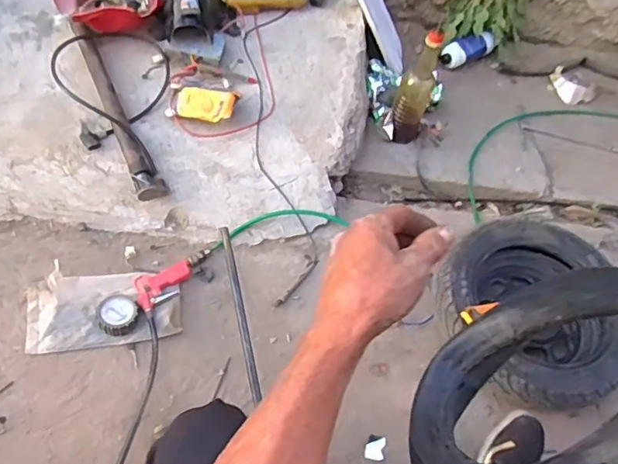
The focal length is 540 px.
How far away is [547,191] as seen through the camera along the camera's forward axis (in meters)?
1.374

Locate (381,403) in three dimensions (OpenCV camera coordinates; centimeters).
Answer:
(12.8, 30.9, 96.4)

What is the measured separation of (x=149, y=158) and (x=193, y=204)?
0.131 meters

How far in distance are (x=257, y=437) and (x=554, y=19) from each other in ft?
5.593

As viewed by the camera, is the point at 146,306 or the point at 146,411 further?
the point at 146,306

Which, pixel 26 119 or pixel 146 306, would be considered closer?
pixel 146 306

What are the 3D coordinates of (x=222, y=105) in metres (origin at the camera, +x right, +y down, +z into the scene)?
(-0.180, -0.255, 1.131)

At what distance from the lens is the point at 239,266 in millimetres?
1083

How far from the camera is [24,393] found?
84.7 cm

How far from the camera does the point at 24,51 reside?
1.199m

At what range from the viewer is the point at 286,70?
1276 mm

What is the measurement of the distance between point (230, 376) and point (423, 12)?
3.969 ft

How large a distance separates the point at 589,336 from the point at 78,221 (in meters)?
1.011

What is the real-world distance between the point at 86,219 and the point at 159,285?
213 mm

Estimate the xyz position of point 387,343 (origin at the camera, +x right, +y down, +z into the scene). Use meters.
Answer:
(0.146, 0.213, 1.023)

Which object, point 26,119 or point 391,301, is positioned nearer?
point 391,301

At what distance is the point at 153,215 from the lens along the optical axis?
109.3cm

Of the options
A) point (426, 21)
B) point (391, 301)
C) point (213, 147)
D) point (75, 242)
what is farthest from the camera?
point (426, 21)

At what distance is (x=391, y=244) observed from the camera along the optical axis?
0.422 meters

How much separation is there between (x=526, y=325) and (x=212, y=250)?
631mm

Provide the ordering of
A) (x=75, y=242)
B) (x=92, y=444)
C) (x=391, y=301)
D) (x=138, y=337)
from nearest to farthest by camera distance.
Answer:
1. (x=391, y=301)
2. (x=92, y=444)
3. (x=138, y=337)
4. (x=75, y=242)

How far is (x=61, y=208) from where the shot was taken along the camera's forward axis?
1.057 metres

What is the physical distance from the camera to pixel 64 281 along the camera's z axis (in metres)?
0.979
